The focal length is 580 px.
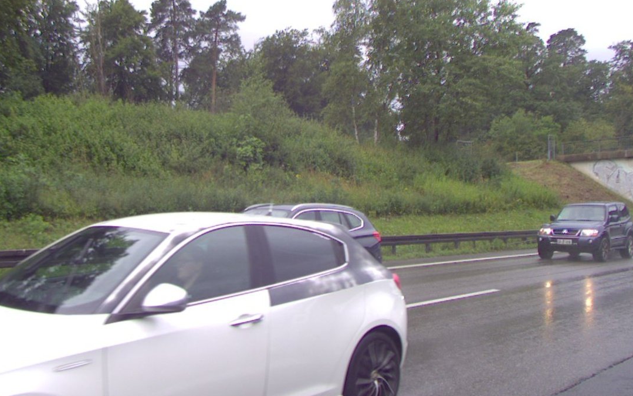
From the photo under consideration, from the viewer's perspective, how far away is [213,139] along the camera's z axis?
2201 cm

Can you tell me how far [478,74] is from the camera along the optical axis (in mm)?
35123

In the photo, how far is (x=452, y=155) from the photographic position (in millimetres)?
34818

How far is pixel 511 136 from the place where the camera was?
232 ft

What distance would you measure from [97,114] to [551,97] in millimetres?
77447

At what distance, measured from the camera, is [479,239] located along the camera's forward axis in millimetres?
23794

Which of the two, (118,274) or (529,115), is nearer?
(118,274)

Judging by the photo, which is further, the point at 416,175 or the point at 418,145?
the point at 418,145

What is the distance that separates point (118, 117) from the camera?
20.5 meters

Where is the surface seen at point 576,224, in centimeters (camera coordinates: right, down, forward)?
(806, 82, 1977)

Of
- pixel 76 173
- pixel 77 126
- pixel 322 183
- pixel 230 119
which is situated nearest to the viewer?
pixel 76 173

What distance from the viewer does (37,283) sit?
3823 millimetres

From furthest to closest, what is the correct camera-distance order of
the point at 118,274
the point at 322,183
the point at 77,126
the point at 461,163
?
the point at 461,163 → the point at 322,183 → the point at 77,126 → the point at 118,274

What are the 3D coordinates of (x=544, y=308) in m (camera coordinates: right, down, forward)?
(3.35, 1.60, 9.33)

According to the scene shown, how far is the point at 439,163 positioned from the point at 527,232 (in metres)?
7.91

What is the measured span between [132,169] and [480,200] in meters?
17.7

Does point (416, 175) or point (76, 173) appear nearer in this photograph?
point (76, 173)

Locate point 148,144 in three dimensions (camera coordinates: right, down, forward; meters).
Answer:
(-5.94, -1.83, 20.00)

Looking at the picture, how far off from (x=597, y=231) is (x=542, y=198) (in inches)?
623

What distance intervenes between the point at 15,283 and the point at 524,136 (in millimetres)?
70569

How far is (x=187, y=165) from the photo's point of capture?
19.9m

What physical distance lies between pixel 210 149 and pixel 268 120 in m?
2.97

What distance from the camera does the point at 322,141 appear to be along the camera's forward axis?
2765 centimetres
